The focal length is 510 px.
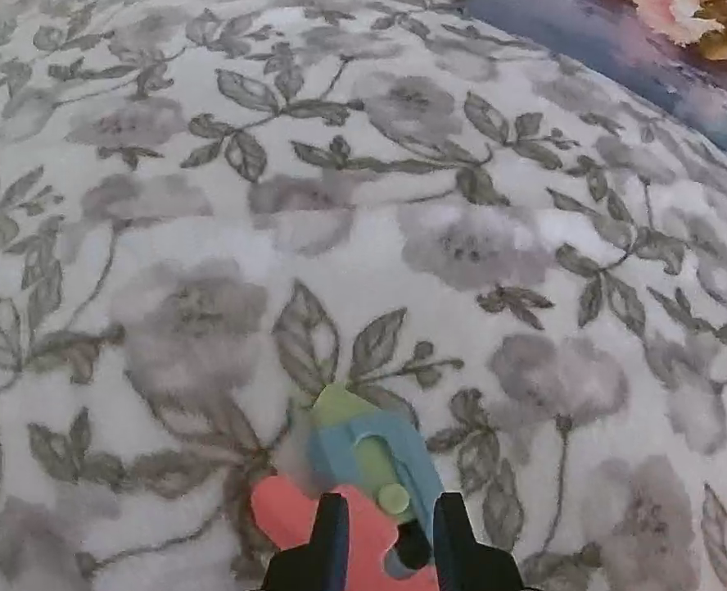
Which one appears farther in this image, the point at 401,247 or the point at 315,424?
the point at 401,247

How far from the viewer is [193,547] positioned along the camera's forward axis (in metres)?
0.15

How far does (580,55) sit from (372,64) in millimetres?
188

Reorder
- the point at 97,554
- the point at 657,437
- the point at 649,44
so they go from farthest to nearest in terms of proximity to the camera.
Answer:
1. the point at 649,44
2. the point at 657,437
3. the point at 97,554

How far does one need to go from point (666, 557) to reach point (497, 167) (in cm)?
21.7

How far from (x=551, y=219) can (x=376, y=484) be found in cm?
16.7

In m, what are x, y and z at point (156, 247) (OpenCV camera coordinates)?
(-0.092, -0.024, 0.212)

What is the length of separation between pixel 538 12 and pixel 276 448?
0.39 meters

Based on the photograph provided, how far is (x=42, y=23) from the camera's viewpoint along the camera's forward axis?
33.2cm

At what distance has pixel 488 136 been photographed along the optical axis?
28.6 cm

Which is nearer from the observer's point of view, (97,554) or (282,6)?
(97,554)

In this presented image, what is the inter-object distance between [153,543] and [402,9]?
40.2 cm

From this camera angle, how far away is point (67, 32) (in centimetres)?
32.1

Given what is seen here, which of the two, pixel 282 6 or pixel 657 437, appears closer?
pixel 657 437

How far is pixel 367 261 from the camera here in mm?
220

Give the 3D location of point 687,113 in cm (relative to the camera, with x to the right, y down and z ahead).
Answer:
(27.1, -16.9, 34.9)

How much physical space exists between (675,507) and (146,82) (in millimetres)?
376

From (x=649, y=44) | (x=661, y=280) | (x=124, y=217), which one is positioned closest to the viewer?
(x=124, y=217)

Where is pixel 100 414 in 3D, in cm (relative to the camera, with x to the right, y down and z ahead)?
(-10.2, 4.2, 17.1)

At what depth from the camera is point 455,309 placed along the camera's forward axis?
0.708 feet

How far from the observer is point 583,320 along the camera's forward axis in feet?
0.73

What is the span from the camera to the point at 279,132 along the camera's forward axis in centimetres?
26.4

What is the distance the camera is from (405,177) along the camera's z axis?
0.25 m
